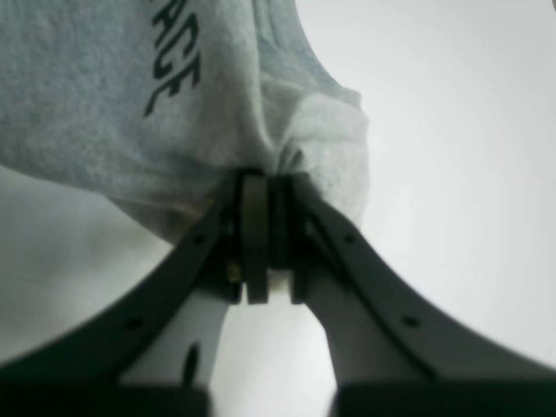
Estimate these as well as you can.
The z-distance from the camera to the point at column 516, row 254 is 0.302 metres.
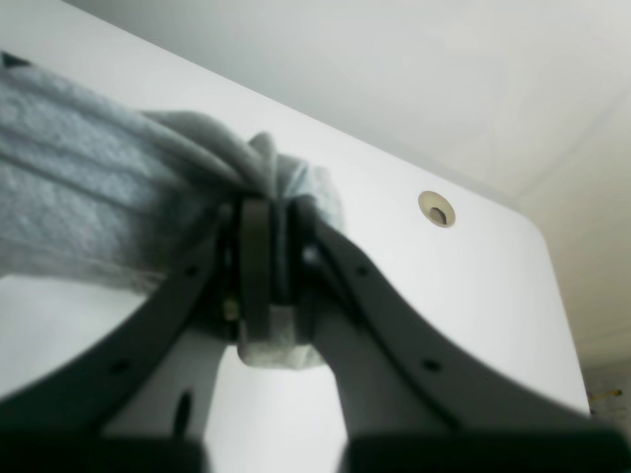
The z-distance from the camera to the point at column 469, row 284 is 0.534 metres.
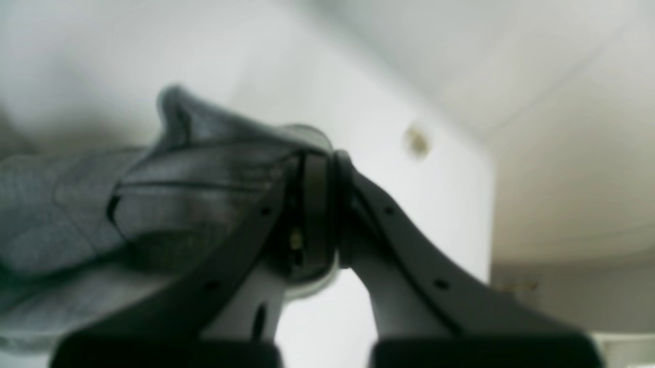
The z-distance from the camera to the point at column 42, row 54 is 0.300 metres.
